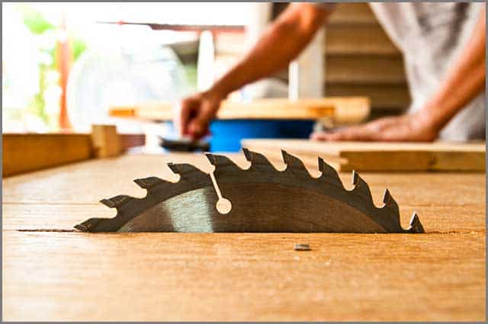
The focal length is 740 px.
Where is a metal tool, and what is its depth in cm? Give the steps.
Position in the image: (252, 203)
Endpoints: (78, 225), (413, 213)
Size in pixels = √((413 - 78)² + (225 - 213)²) = 335 px
Real size ≈ 18.5 cm
Distance from the camera = focal length × real size / size in pixels = 740 × 18.5 / 335 = 40.9 cm
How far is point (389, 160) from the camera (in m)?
0.61
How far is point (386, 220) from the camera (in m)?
0.41
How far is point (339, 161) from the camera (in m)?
0.60
